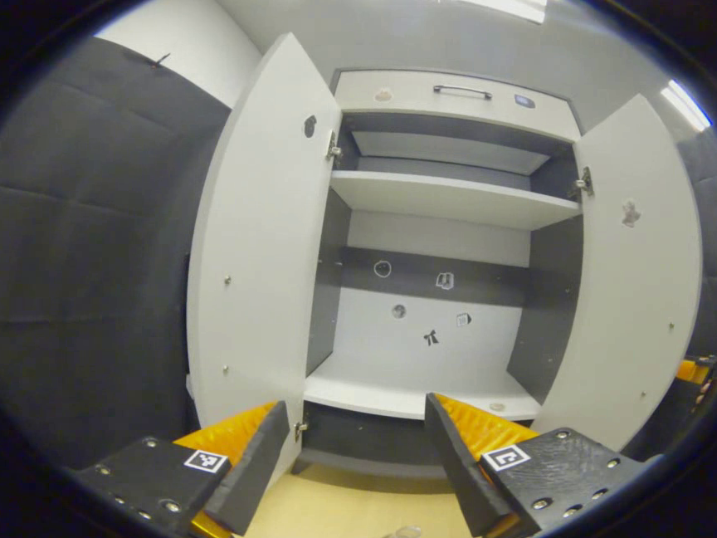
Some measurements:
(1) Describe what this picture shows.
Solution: A wide-angle view of an open, nearly empty white and grey cabinet with stickers on it, with two black and orange gripper fingers reaching in from the bottom.
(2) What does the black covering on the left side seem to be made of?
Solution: Creased fabric or cloth.
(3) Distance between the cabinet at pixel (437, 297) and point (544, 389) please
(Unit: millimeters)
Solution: About 379mm
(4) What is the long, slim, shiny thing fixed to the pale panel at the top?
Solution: It is a handle on the front of a drawer.
